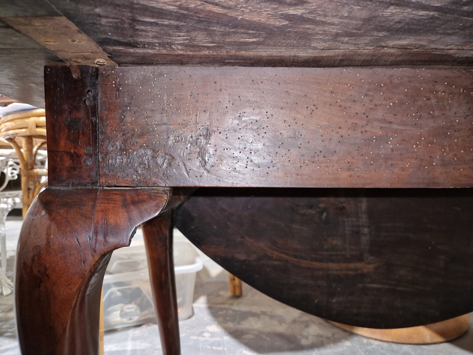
nearer item, the surface at column 293, row 262 vs the surface at column 182, row 278: The surface at column 293, row 262.
the white plastic tub camera depth: 111cm.
more distant of the surface at column 187, row 217 / the surface at column 377, row 103: The surface at column 187, row 217.
3D distance between the surface at column 377, row 103 and the white plastic tub at column 138, row 286: 86cm.
Distance (the surface at column 182, row 278, the surface at column 293, row 262): 48cm.
